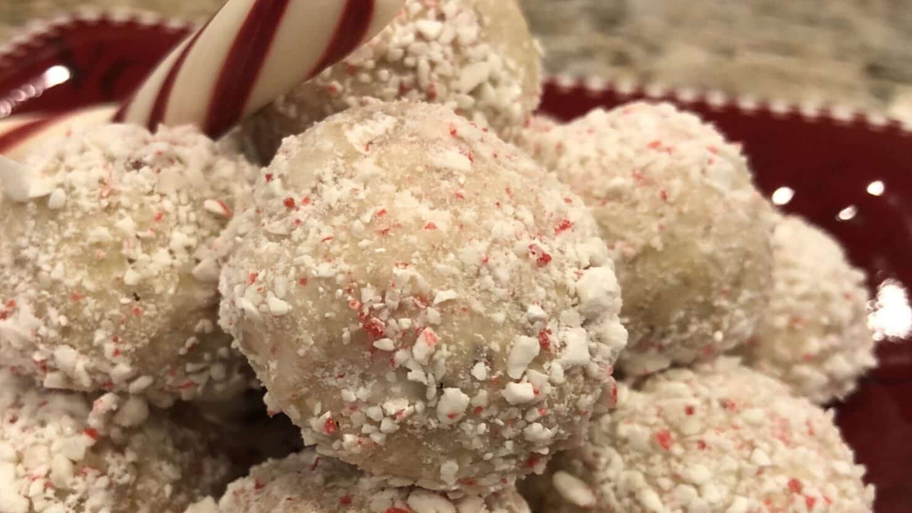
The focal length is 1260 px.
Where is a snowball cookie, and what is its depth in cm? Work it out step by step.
Position in the image: (424, 299)
Endpoints: (266, 170), (581, 428)
Apparent size = sqrt((581 - 266)^2 + (428 - 170)^2) = 407 px
True size ≈ 3.5 cm
Depth = focal length * true size / apparent size = 1260 * 3.5 / 407 = 10.8 cm
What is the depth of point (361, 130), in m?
0.12
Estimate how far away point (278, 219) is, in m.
0.11
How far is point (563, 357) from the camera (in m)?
0.11
